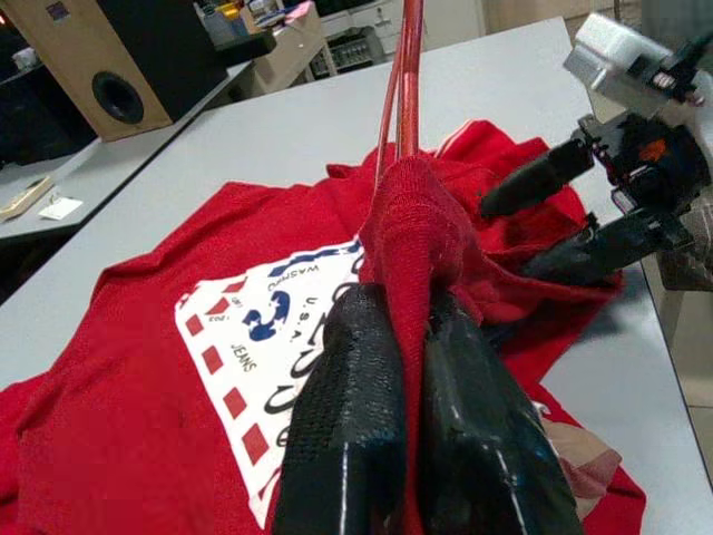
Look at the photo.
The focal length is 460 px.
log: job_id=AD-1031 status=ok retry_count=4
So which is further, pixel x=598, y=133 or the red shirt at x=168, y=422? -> red shirt at x=168, y=422
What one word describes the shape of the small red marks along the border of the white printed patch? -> Rectangles
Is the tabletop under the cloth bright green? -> No, the tabletop is a pale grey or white.
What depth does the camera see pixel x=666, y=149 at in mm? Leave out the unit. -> 216
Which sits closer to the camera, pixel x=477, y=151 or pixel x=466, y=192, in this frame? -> pixel x=466, y=192
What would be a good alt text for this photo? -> Black robot gripper fingers pinch a piece of red fabric above a pale tabletop.
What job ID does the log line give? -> AD-1031
